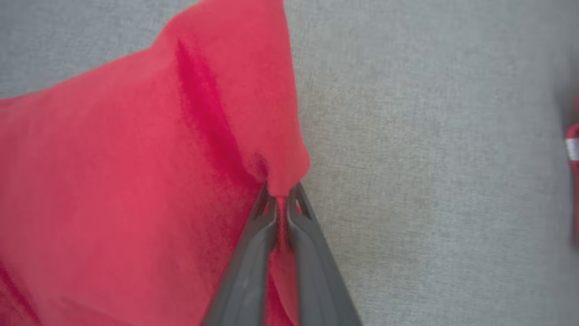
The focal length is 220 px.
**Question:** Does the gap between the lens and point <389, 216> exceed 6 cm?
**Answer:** Yes.

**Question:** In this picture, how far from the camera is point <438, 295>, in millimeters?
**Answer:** 144 mm.

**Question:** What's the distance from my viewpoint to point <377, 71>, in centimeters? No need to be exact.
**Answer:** 16 cm.

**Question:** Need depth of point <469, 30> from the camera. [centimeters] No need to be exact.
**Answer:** 17 cm.

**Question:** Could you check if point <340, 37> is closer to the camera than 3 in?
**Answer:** No.

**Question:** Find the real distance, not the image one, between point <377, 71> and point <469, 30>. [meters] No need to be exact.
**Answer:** 0.09 m.

